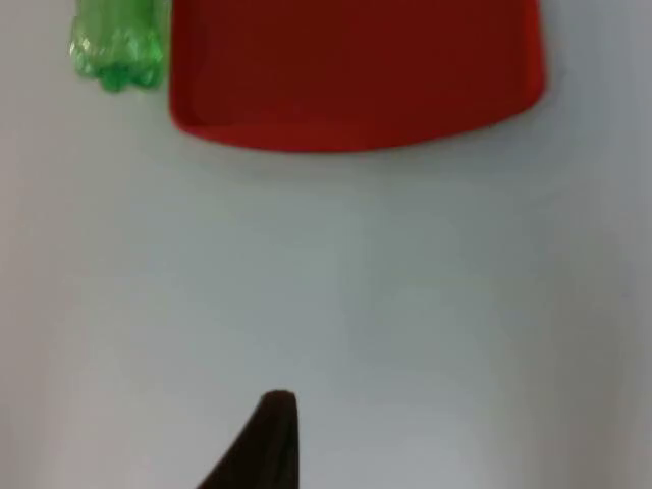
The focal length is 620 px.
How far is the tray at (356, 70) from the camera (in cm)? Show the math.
True size ≈ 25.3 cm
Opposite edges: (170, 75), (545, 75)
Apparent size = 545 - 170 = 375 px
Depth = focal length * true size / apparent size = 620 * 25.3 / 375 = 41.8 cm
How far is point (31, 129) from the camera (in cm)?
46.9
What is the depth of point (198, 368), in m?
0.41
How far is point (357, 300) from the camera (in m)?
0.39
